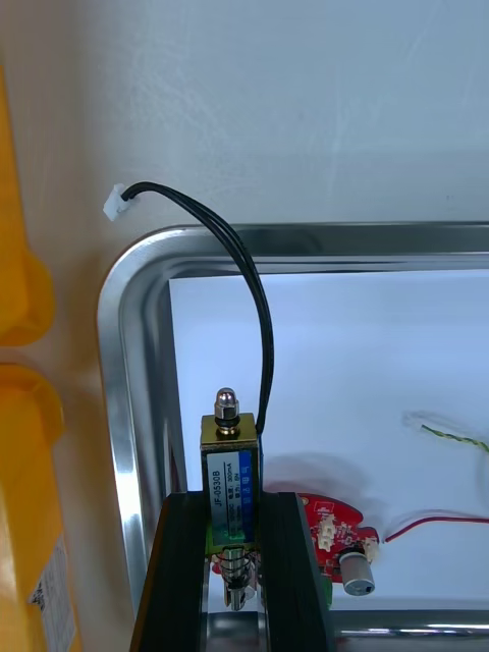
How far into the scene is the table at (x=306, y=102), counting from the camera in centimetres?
Looks like 16.6 cm.
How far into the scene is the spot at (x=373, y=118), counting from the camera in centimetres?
Looks like 16.7 cm.
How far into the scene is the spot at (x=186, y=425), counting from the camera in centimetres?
Looks like 20.5 cm.
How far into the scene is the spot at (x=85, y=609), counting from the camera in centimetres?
Looks like 24.4 cm.
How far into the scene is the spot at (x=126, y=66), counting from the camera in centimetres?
Looks like 16.4 cm.
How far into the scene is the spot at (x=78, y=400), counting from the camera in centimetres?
Looks like 20.5 cm.
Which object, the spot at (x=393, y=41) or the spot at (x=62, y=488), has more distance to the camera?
It would be the spot at (x=62, y=488).
